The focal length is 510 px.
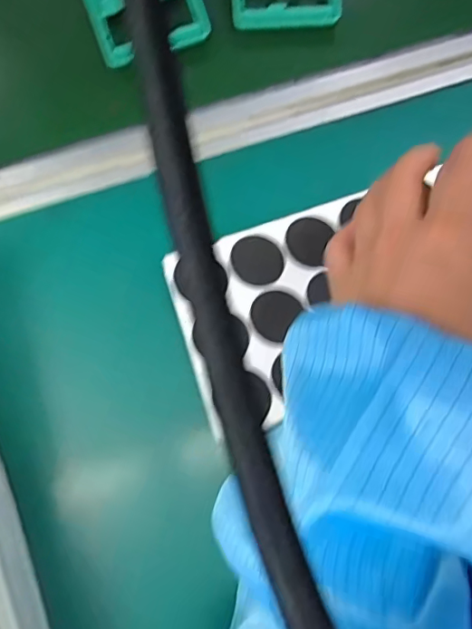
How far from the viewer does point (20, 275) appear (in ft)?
1.104

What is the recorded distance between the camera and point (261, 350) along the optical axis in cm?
31.3

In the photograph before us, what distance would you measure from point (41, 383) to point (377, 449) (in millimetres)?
242

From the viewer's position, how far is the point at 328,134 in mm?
346

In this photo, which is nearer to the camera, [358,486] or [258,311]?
[358,486]

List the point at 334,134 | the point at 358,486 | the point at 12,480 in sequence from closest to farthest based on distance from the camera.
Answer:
the point at 358,486 < the point at 12,480 < the point at 334,134

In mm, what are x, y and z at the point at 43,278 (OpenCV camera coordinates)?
(-128, -26, 340)

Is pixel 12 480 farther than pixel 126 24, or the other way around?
pixel 126 24

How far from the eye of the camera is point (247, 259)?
0.322 meters

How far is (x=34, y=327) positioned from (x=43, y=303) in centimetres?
1.7

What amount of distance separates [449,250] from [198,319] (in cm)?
16.4

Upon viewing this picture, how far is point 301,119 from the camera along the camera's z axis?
35.0 cm

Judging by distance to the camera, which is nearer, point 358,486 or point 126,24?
point 358,486

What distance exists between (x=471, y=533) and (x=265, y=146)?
10.46 inches

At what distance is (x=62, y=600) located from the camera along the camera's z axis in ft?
1.013

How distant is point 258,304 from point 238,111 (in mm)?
146

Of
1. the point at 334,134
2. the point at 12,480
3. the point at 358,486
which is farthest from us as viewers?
the point at 334,134

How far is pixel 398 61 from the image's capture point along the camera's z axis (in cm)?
36.2

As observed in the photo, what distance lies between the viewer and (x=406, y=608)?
18.9 centimetres

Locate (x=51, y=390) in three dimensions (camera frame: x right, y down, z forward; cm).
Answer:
(-11.8, 4.6, 33.6)

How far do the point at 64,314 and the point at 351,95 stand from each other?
254 millimetres

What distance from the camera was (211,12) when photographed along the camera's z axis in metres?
0.362

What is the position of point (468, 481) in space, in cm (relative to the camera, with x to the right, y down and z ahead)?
(6.8, 4.7, 15.5)
